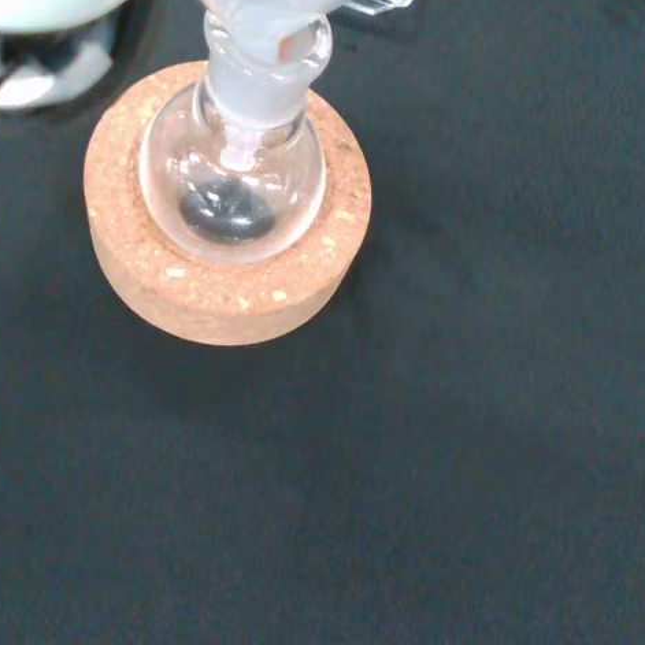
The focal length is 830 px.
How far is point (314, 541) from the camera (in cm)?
22.9
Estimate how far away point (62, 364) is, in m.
0.231
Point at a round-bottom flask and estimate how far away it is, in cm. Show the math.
Pixel: (230, 162)
Edge pixels: (146, 134), (319, 143)
Size in pixels = sqrt((319 - 146)^2 + (143 - 134)^2) = 173 px
Physical size: about 4.5 cm
Depth = focal length * physical size / size in pixels = 830 * 4.5 / 173 = 21.6 cm
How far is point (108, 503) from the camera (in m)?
0.221
